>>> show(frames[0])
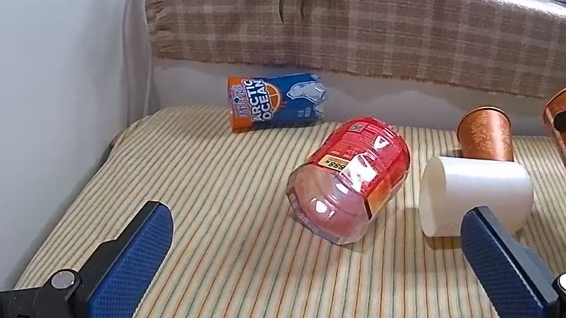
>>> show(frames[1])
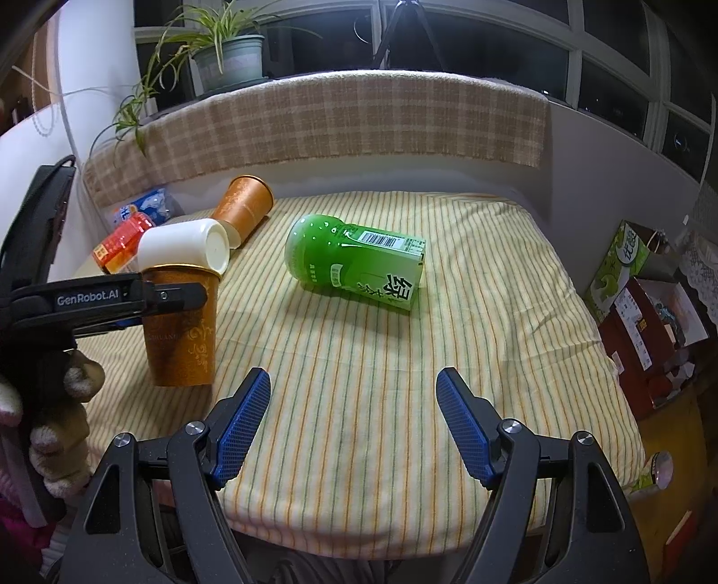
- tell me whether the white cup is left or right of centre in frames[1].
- Left.
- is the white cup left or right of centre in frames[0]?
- Right.
